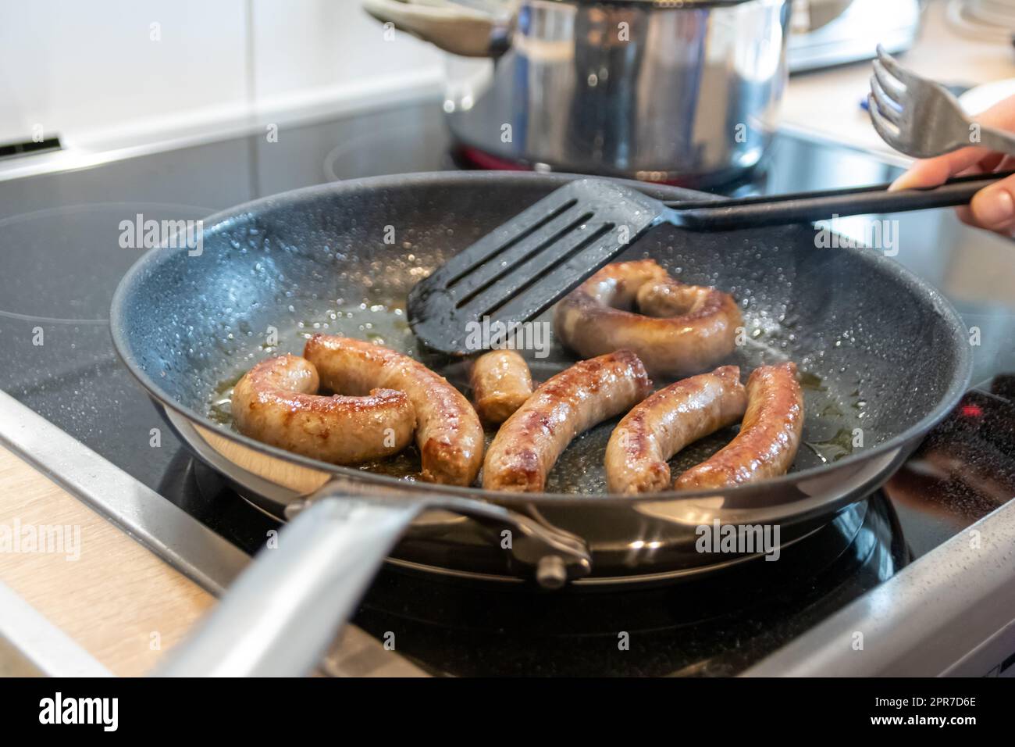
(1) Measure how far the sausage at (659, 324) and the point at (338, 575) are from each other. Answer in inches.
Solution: 9
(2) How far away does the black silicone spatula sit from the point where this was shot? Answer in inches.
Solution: 22
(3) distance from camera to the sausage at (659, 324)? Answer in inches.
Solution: 23
